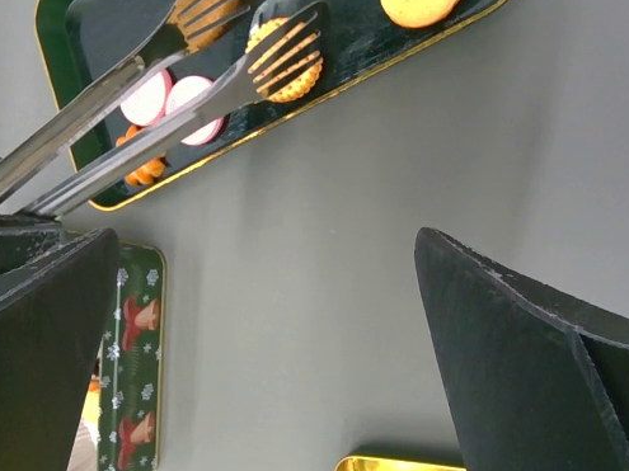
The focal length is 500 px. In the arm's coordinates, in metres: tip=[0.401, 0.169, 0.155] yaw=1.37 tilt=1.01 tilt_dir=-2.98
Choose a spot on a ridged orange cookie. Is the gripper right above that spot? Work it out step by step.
Ridged orange cookie: pixel (297, 76)
Going straight down, the gripper lands at: (393, 218)
Offset right in the picture ≈ -0.042 m
Offset up in the picture ≈ 0.075 m
Picture right, in the arm's axes = (cos(yaw), sin(yaw)) = (cos(1.37), sin(1.37)) = (0.199, 0.980)
Picture up, in the arm's axes = (-sin(yaw), cos(yaw)) = (-0.980, 0.199)
Move = offset right × picture right + offset up × picture up = -0.042 × (0.199, 0.980) + 0.075 × (-0.980, 0.199) = (-0.082, -0.026) m
Goal = tip + move = (0.401, 0.169) + (-0.082, -0.026) = (0.319, 0.143) m
Distance to move = √((-0.082)² + (-0.026)²) = 0.086 m
Lined up (within 0.02 m)? 0.086 ≥ 0.02, so no
